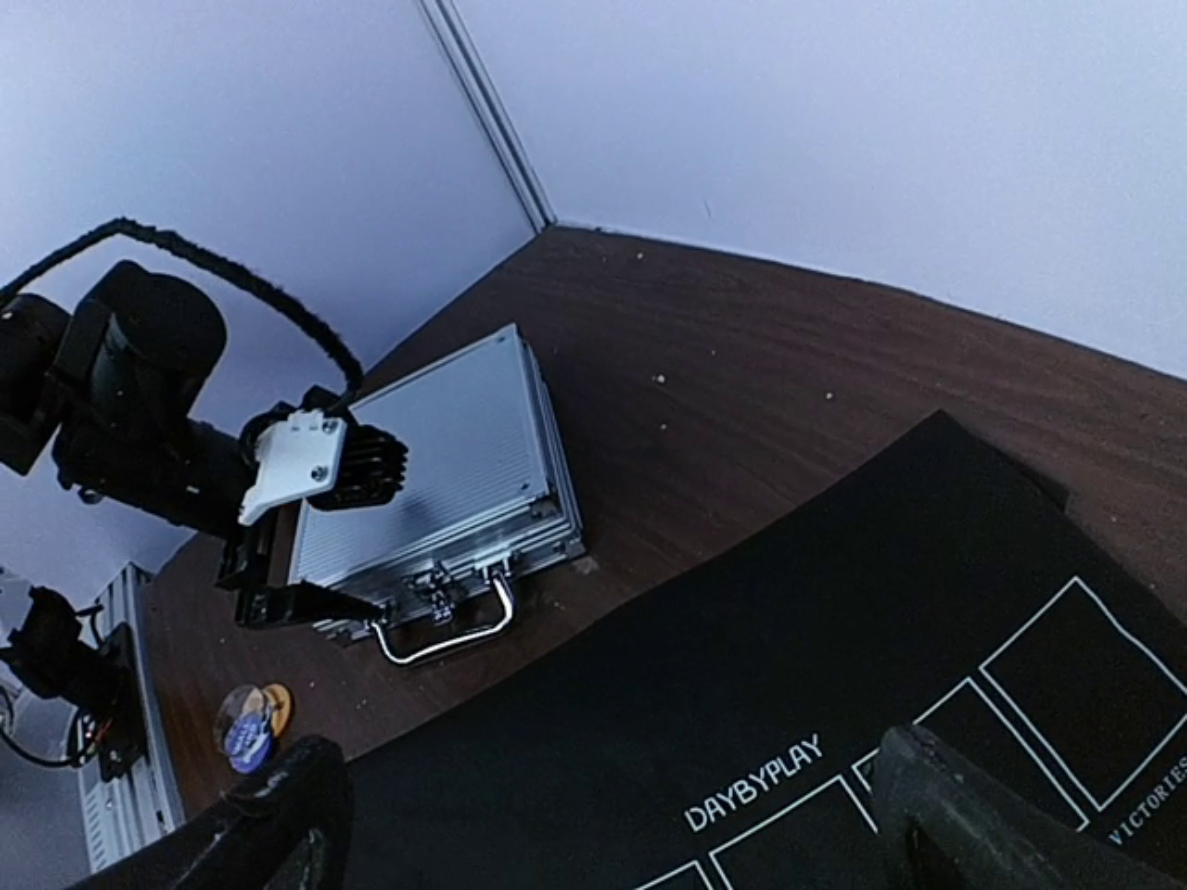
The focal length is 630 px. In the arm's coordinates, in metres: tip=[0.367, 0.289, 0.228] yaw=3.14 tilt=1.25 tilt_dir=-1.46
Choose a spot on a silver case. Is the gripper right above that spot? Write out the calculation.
Silver case: pixel (488, 501)
Where the gripper would land: (768, 885)
Gap right in the image ≈ -0.128 m
Gap up in the image ≈ 0.223 m
Image right, in the arm's axes = (cos(yaw), sin(yaw)) = (cos(3.14), sin(3.14)) = (-1.000, 0.002)
Image up, in the arm's axes = (-sin(yaw), cos(yaw)) = (-0.002, -1.000)
Move = gap right · image right + gap up · image up = -0.128 · (-1.000, 0.002) + 0.223 · (-0.002, -1.000) = (0.128, -0.223) m
Target = tip + move = (0.367, 0.289) + (0.128, -0.223) = (0.495, 0.066) m
Length of the move = √(0.128² + (-0.223)²) = 0.257 m
Lined up (within 0.02 m)? 0.257 ≥ 0.02, so no
